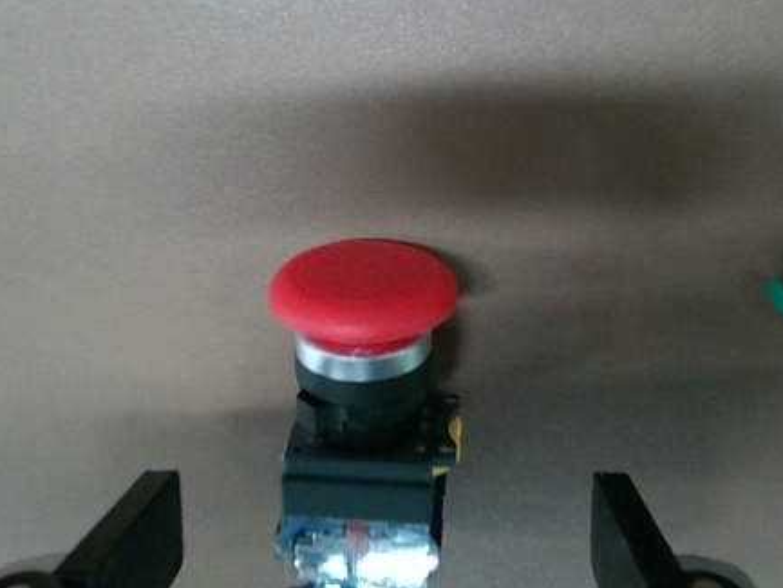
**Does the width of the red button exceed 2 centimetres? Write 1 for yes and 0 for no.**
1

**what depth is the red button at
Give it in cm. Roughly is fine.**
13 centimetres

